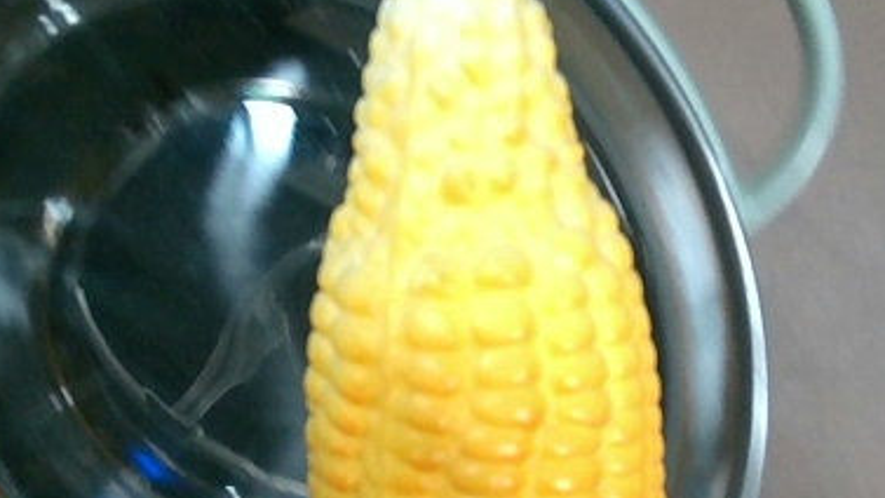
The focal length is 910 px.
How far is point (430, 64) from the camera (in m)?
0.096
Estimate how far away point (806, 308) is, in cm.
32.4
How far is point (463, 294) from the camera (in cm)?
9.3
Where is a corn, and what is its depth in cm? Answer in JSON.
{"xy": [482, 353], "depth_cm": 9.4}
